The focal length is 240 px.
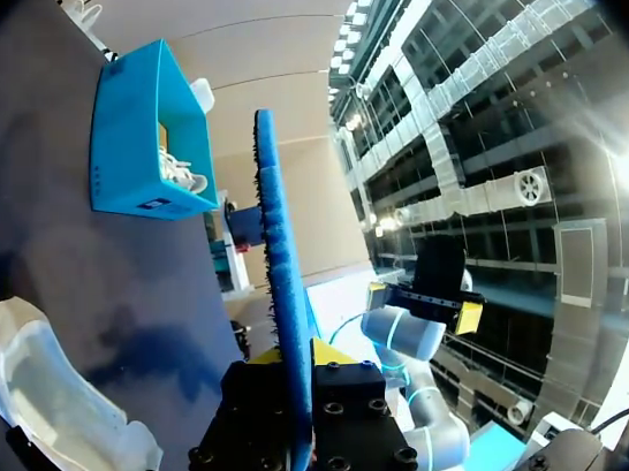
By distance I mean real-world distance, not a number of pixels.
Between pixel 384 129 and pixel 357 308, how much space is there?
5352 millimetres

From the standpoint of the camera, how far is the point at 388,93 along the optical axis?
5.25 m

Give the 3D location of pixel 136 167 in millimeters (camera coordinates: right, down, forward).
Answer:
(-250, -100, 267)

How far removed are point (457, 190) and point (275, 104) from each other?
12.145ft

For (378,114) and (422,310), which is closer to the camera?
(422,310)

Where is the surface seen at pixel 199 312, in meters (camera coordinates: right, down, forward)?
(-0.339, 0.228, 0.641)

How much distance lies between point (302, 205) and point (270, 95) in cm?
124.0

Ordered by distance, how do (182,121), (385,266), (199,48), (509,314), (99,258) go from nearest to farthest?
(99,258) → (182,121) → (199,48) → (509,314) → (385,266)

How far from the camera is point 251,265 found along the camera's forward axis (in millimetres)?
2297

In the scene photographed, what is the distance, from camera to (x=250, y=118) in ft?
7.71

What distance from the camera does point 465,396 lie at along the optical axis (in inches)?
175.80

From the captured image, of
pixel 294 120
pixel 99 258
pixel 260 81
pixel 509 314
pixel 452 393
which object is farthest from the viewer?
pixel 452 393

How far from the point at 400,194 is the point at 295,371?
258.93 inches

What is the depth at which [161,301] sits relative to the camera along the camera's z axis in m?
0.44

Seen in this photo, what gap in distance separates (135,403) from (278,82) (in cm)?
262.6

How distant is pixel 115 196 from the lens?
26.6 centimetres

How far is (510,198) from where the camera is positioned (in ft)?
9.70

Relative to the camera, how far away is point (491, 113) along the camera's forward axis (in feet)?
10.15

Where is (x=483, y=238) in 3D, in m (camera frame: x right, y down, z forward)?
(3.550, 0.034, 4.231)

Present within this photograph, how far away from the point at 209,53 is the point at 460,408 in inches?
340.24

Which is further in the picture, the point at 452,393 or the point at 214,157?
the point at 452,393

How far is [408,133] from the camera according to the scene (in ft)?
16.02

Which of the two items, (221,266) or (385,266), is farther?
(385,266)
